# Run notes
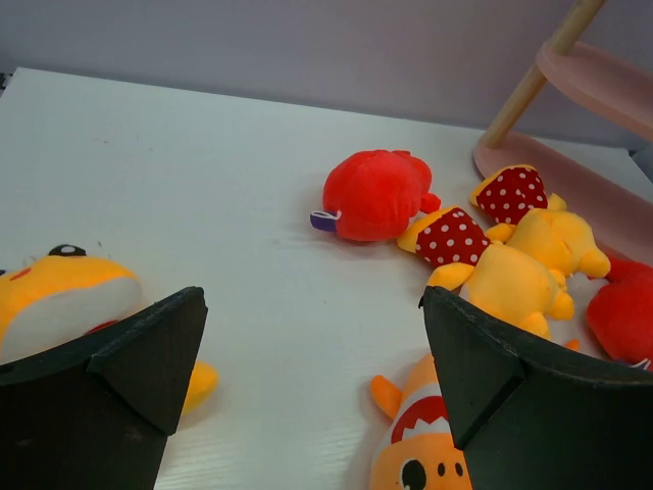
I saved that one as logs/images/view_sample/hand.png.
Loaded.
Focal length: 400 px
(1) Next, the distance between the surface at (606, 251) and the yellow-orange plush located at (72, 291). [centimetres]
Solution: Just about 67.4 centimetres.
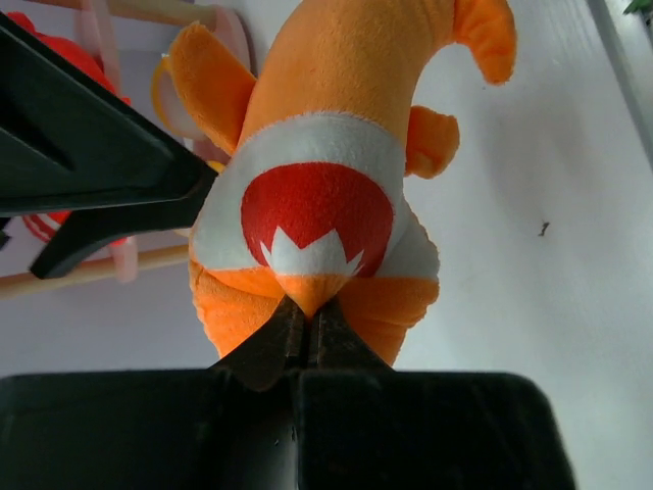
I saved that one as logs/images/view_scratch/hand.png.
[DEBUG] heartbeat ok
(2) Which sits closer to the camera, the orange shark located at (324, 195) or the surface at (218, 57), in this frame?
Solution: It looks like the orange shark located at (324, 195) is nearer.
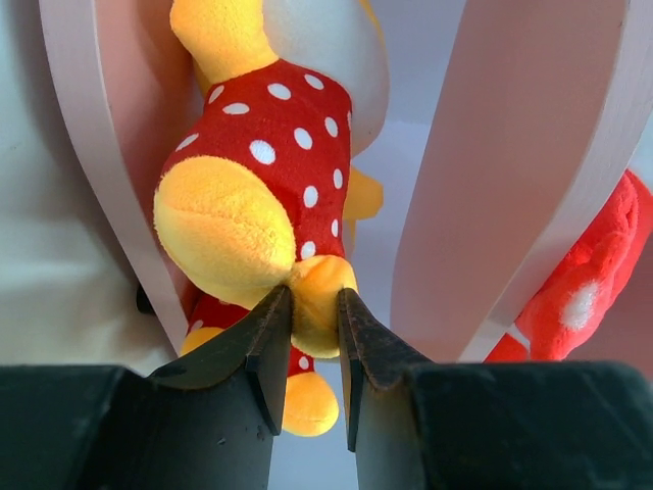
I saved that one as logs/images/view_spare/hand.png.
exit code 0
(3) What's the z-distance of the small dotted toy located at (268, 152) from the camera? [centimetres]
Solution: Depth: 11.7 centimetres.
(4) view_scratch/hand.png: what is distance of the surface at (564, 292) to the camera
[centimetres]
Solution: Looks like 28.3 centimetres.
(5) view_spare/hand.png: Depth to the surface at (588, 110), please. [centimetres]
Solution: 12.6 centimetres from the camera.
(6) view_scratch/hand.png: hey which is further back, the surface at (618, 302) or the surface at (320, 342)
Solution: The surface at (618, 302), it's more distant.
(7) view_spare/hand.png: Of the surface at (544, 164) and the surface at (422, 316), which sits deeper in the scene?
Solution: the surface at (422, 316)
